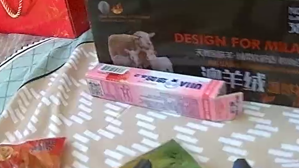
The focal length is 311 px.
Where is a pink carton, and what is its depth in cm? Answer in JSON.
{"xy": [163, 93], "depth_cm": 22.6}
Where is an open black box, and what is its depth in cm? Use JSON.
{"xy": [214, 42], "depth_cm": 22.0}
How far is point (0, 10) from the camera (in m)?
0.408
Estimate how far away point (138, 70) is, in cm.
24.7
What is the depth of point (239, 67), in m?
0.224
